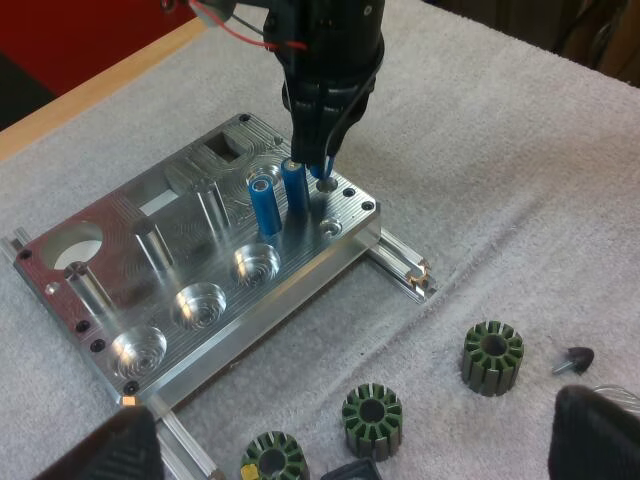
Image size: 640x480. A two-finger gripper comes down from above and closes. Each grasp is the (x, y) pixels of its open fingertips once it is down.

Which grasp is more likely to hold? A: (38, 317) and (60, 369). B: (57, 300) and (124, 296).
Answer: B

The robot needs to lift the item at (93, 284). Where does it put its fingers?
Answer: [[68, 310], [117, 280]]

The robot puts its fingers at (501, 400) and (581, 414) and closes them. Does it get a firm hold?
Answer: No

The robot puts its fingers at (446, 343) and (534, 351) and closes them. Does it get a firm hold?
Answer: Yes

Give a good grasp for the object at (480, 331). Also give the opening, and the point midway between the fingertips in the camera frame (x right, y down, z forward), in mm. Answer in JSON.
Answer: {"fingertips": [[447, 353], [533, 378]], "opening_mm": 61, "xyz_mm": [113, 82, 439]}

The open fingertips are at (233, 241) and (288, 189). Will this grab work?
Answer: No

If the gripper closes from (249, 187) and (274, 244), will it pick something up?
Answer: Yes

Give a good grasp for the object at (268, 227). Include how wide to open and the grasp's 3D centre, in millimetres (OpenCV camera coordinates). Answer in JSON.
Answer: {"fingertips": [[242, 197], [291, 228]], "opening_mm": 52, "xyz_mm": [-50, -29, 466]}

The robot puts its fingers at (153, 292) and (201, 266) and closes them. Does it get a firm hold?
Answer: No

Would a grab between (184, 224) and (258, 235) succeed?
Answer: No

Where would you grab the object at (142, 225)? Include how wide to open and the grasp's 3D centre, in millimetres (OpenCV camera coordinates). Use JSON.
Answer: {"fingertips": [[132, 263], [181, 241]], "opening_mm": 38, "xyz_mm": [-130, 1, 454]}

